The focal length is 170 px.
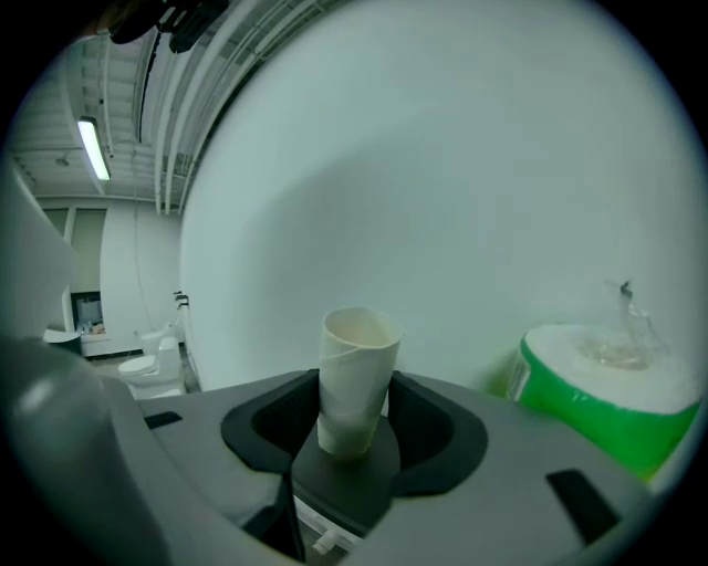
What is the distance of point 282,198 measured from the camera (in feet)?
0.632

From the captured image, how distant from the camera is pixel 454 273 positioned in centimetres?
9.9

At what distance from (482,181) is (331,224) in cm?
12.7

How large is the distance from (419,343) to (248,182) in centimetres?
34.8

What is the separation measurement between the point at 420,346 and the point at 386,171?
0.138 meters

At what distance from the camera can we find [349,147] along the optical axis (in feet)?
0.448

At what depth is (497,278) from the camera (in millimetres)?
84

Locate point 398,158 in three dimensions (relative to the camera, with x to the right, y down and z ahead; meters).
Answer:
(0.036, -0.099, 0.113)

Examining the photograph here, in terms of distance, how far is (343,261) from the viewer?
147 millimetres

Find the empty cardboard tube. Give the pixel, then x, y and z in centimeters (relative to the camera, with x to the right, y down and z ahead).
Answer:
[356, 376], at (0.2, 4.9, 8.1)

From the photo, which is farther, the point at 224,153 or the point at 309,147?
the point at 224,153

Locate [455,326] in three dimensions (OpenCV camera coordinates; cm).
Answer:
(6.8, 3.0, 10.0)

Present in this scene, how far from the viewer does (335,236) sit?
150 millimetres

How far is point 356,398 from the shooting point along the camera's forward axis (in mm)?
83

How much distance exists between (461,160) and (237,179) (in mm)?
382

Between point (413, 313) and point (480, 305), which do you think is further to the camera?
point (413, 313)

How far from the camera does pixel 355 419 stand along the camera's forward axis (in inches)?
3.39

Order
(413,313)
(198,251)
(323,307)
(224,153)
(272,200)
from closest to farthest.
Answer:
(413,313)
(323,307)
(272,200)
(224,153)
(198,251)
